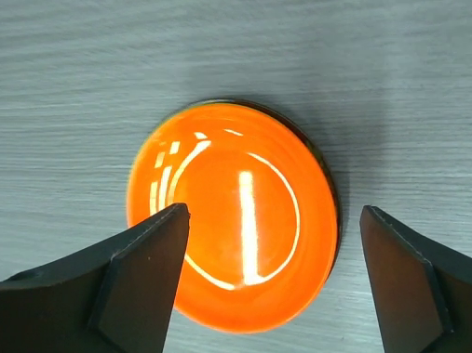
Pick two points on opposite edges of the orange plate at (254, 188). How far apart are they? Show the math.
Physical span ≈ 14.9 cm
Opposite edges: (178, 113), (293, 316)
Apparent span = √((293 − 178)² + (316 − 113)²) = 233 px
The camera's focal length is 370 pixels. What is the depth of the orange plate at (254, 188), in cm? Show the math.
Depth = focal length × physical span / apparent span = 370 × 14.9 / 233 = 23.7 cm
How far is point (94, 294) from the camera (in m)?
0.076
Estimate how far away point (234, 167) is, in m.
0.246
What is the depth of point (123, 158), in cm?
29.1
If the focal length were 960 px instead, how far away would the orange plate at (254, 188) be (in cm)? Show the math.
Depth = focal length × physical span / apparent span = 960 × 14.9 / 233 = 61.4 cm
